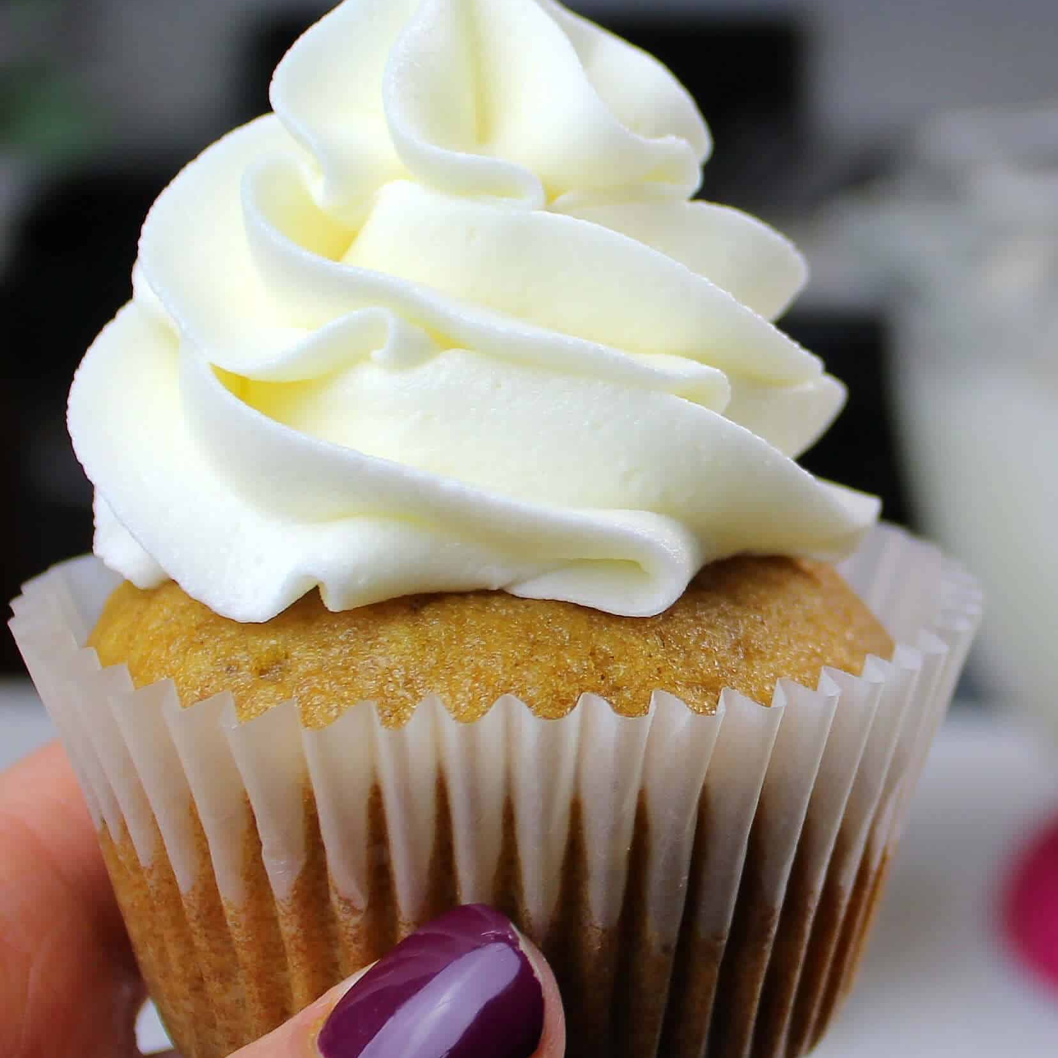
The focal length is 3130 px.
### Say how far the cupcake near [482, 560] is from the golden cupcake crumb near [502, 644]. [cm]
About 0.6 centimeters.

### The piped buttercream swirl near [453, 323] from the paper cupcake wrapper near [529, 827], distance in cm?
approx 3.6 centimeters

### How long is the golden cupcake crumb in reality in cm?
I'd say 5.4 centimeters.

### Depth reading at the piped buttercream swirl near [453, 323] in cm?
About 21.9 centimeters from the camera.

